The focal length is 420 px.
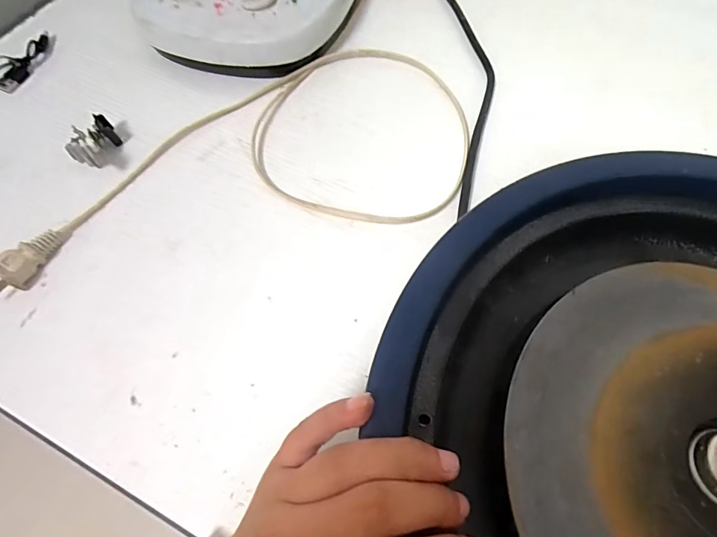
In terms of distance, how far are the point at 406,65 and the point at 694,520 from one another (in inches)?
14.26

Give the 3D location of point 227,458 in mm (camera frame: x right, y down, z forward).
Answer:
(-73, 108, 256)

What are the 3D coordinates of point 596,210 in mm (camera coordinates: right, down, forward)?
(128, -31, 214)

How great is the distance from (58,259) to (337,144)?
0.215 meters

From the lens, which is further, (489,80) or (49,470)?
(49,470)

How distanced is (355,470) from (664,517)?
12.2 centimetres

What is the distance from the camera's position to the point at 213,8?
355 millimetres

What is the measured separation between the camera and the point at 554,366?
187mm

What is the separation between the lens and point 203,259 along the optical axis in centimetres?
30.9

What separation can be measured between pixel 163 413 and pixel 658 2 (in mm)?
560

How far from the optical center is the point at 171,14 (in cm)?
35.7

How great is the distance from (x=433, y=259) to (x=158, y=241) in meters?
0.211

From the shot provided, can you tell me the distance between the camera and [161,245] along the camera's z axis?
314 millimetres

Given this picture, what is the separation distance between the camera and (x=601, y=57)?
37.1cm

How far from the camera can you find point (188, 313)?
292 mm

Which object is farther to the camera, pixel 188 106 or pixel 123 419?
pixel 188 106

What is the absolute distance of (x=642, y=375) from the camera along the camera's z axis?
0.588 ft

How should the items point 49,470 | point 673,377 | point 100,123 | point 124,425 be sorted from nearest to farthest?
point 673,377
point 124,425
point 100,123
point 49,470

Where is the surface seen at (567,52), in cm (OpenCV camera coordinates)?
(20.0, -20.7, 37.7)

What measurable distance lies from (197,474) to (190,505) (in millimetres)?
15

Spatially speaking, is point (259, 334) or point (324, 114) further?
point (324, 114)

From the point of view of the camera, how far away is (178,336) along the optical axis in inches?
11.37

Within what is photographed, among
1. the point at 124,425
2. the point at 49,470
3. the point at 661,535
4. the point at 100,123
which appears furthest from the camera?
the point at 49,470
